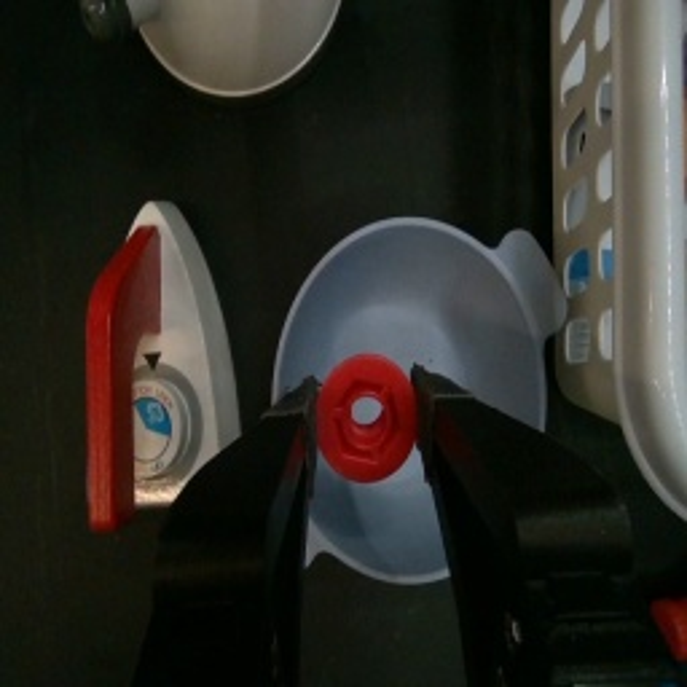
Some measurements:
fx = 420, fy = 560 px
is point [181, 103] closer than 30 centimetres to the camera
yep
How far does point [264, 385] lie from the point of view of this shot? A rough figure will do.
about 21 centimetres
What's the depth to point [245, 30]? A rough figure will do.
about 21 centimetres
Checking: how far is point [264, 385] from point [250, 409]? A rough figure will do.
about 1 centimetre
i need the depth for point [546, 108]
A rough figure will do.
about 22 centimetres
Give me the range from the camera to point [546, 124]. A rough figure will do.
about 21 centimetres
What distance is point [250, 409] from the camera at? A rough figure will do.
about 21 centimetres
